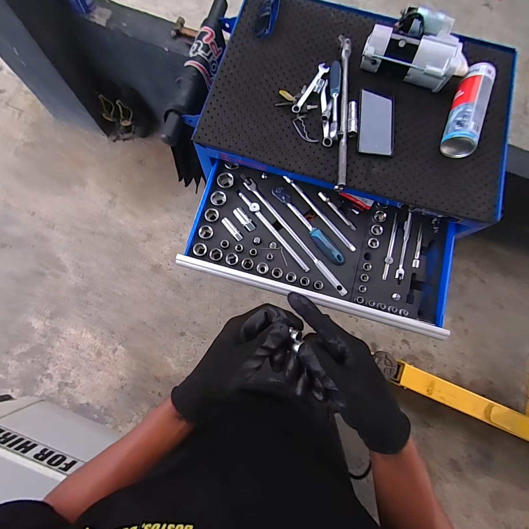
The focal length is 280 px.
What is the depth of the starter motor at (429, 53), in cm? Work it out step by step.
Edge pixels: (368, 36), (468, 68)
Actual size across the line of sight ~ 23.3 cm
Size in the image = sqrt((468 - 368)**2 + (68 - 36)**2) = 105 px
Depth = focal length * actual size / size in the image = 280 * 23.3 / 105 = 62.1 cm
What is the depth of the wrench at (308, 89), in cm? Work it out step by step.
Edge pixels: (326, 65), (293, 112)
Actual size across the line of sight ~ 13.3 cm
Size in the image = sqrt((326 - 293)**2 + (112 - 65)**2) = 57 px
Depth = focal length * actual size / size in the image = 280 * 13.3 / 57 = 65.3 cm
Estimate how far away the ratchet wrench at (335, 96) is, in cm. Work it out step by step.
Edge pixels: (335, 61), (334, 141)
Actual size across the line of sight ~ 17.8 cm
Size in the image = sqrt((335 - 334)**2 + (141 - 61)**2) = 80 px
Depth = focal length * actual size / size in the image = 280 * 17.8 / 80 = 62.3 cm
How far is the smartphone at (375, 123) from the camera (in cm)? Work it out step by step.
Edge pixels: (377, 94), (375, 155)
Actual size across the line of sight ~ 13.6 cm
Size in the image = sqrt((377 - 375)**2 + (155 - 94)**2) = 61 px
Depth = focal length * actual size / size in the image = 280 * 13.6 / 61 = 62.4 cm
